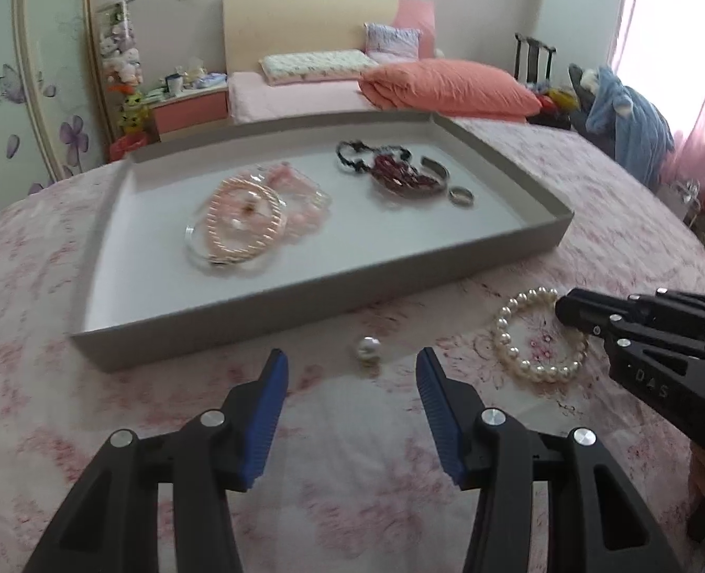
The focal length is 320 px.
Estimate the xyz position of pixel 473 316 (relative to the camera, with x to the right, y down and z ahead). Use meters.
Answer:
(0.068, 0.017, 0.174)

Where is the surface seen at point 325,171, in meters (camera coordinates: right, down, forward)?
(-0.023, -0.099, 0.264)

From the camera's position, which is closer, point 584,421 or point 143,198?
point 584,421

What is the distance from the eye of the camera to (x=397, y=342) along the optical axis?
160mm

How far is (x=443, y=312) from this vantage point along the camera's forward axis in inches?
6.87

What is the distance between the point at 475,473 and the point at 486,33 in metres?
3.116

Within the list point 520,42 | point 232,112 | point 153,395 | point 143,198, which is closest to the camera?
point 153,395

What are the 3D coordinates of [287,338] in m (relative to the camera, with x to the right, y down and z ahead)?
(-0.032, 0.026, 0.157)

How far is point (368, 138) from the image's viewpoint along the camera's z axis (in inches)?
12.05

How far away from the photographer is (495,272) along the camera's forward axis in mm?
198

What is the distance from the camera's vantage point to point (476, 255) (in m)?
0.174

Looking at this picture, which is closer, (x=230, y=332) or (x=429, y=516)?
(x=429, y=516)

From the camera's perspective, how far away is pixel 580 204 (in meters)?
0.279

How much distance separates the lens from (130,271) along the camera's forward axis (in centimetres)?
17.6

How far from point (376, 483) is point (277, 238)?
143 millimetres

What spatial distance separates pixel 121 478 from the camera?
49 mm

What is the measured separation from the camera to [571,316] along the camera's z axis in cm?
16.4

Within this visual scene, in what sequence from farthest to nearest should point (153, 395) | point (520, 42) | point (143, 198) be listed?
point (520, 42)
point (143, 198)
point (153, 395)

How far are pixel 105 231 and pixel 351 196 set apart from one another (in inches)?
7.31

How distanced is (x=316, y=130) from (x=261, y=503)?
0.303m

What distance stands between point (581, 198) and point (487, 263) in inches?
8.72

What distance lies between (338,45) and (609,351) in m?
2.283
